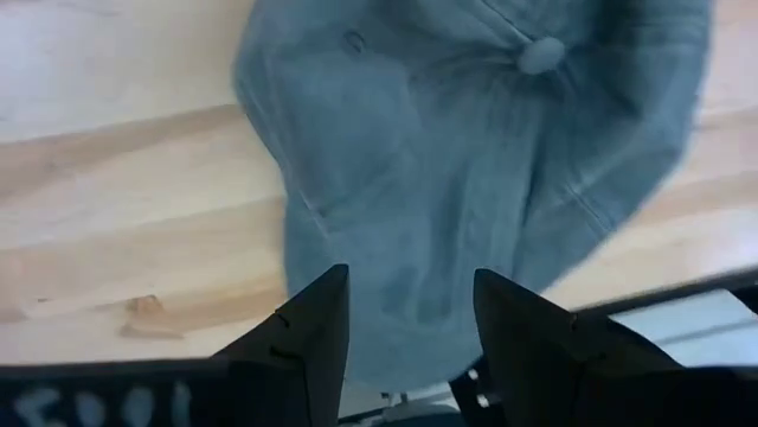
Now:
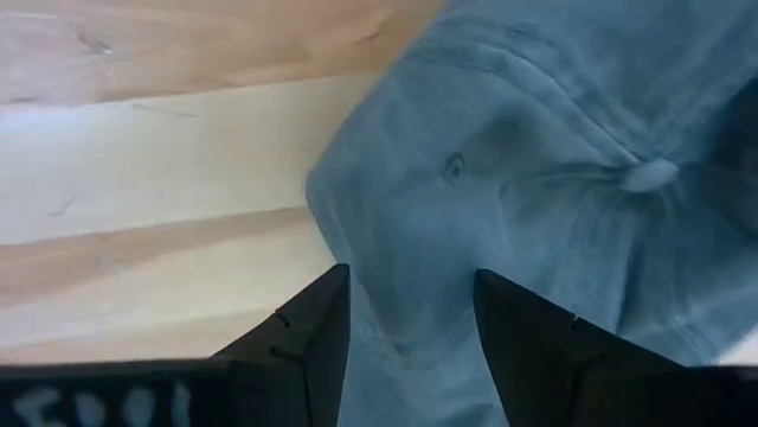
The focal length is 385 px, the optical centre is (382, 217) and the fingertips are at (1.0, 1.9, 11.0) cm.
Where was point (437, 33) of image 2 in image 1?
out of view
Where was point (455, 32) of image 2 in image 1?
out of view
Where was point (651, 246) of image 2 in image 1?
[555, 126]
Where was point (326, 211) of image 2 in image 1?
[249, 99]
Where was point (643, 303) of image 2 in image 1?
[547, 179]
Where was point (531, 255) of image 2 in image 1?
[448, 142]
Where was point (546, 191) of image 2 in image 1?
[457, 80]
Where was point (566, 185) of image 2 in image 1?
[474, 72]
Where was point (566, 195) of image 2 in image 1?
[476, 82]
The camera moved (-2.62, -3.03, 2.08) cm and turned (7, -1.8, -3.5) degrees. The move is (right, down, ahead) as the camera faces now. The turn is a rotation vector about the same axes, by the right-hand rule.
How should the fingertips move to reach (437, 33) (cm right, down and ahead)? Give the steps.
Match in image 1: out of view, so can't triangulate
Depth by eye ≈ 10.7 cm
Right of the camera = (x - centre x) × depth / focal length = (437 - 382) × 10.7 / 385 = 1.5 cm
Down from the camera = (y - centre y) × depth / focal length = (33 - 217) × 10.7 / 385 = -5.1 cm
From the fingertips = (right, down, depth) - fingertips = (1.5, -5.1, 10.7) - (1.0, 1.9, 11.0) = (0.5, -7.0, -0.3) cm
Would the fingertips close on that exact spot? no
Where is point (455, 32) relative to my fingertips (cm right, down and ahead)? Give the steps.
Match in image 1: out of view, so can't triangulate
Depth by eye ≈ 10.7 cm
Right of the camera = (x - centre x) × depth / focal length = (455 - 382) × 10.7 / 385 = 2.0 cm
Down from the camera = (y - centre y) × depth / focal length = (32 - 217) × 10.7 / 385 = -5.1 cm
From the fingertips = (right, down, depth) - fingertips = (2.0, -5.1, 10.7) - (1.0, 1.9, 11.0) = (1.0, -7.0, -0.3) cm
Would the fingertips close on that exact spot? no
